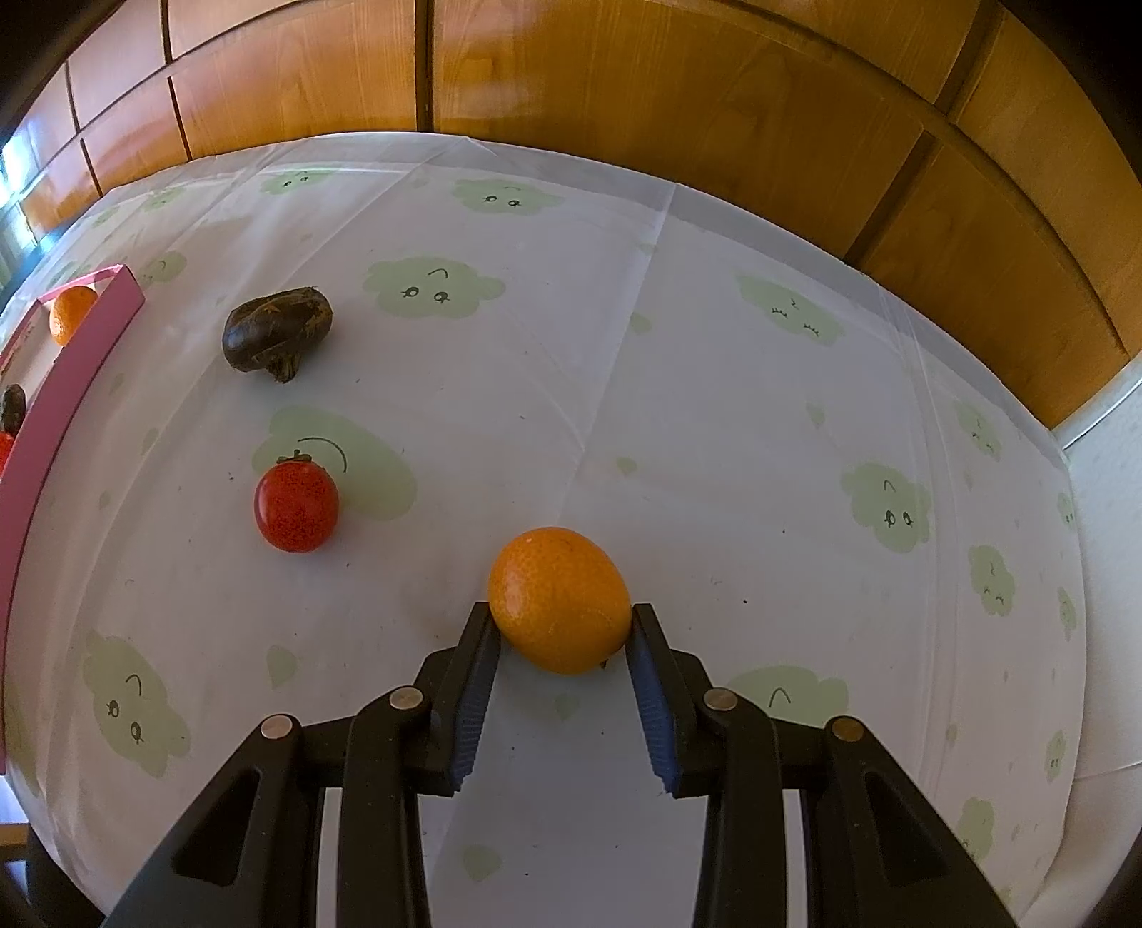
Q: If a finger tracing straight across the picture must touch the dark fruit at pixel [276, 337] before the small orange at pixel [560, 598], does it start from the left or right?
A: Left.
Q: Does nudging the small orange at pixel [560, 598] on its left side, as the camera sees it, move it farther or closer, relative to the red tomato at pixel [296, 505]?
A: Farther.
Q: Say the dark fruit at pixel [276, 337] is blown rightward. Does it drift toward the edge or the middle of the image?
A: The middle.
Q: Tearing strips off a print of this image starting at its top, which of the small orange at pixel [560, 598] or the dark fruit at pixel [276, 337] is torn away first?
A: The dark fruit.
